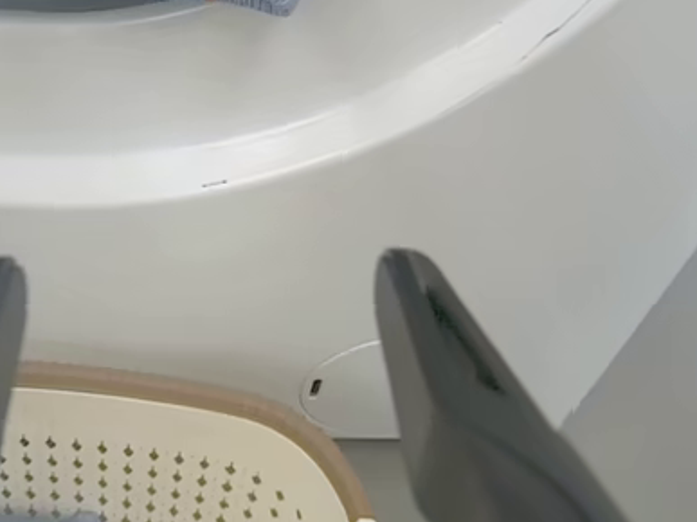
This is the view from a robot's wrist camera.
Along the viewing direction, how far away is the spot at 607,69? Measure in inches. Answer: Looks like 11.9 inches.
Find which of the spot at 166,454 and the spot at 78,99 lies farther from the camera. Answer: The spot at 166,454, it's more distant.
Distance from the spot at 90,445 to the spot at 78,99? Measure in inches. Answer: I get 6.6 inches.
